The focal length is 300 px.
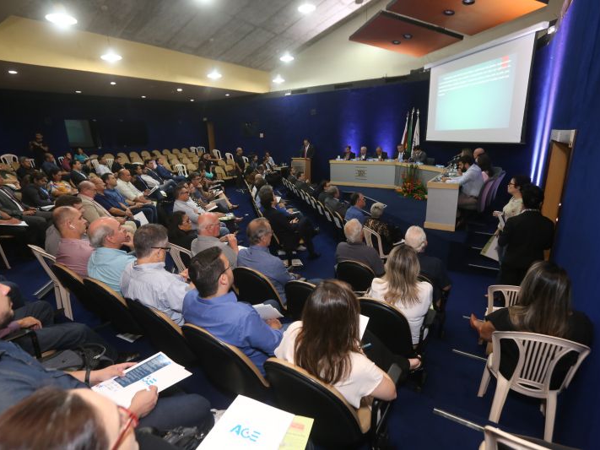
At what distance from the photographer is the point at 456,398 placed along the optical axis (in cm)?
225

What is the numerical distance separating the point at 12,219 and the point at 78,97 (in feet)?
35.1

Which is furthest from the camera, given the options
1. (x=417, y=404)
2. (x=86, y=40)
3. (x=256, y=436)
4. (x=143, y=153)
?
(x=143, y=153)

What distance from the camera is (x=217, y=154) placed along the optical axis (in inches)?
614

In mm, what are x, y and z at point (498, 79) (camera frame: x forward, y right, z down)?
(5613, 3615, -2652)

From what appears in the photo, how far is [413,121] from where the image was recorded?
9802 mm

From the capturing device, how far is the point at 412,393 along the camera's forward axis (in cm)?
219

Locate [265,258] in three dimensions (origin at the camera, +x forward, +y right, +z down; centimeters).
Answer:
(275, -32, 31)

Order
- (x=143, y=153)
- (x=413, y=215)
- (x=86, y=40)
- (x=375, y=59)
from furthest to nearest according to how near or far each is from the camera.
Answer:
(x=143, y=153), (x=375, y=59), (x=86, y=40), (x=413, y=215)

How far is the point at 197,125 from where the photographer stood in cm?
1669

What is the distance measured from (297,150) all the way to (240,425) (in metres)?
13.4

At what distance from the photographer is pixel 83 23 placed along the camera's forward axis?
265 inches

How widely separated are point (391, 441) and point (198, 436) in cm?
115

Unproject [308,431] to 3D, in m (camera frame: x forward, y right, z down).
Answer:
(1.02, 0.03, 0.70)

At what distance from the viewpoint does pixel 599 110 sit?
2.22 meters

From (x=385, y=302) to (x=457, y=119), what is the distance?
20.9ft

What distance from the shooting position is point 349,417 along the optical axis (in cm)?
122

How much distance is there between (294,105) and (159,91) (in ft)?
17.9

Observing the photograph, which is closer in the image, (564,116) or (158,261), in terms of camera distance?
(158,261)

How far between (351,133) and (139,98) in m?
10.0

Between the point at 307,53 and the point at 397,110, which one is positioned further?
the point at 307,53

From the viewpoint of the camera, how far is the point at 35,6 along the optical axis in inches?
228

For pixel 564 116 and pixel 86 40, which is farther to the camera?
pixel 86 40
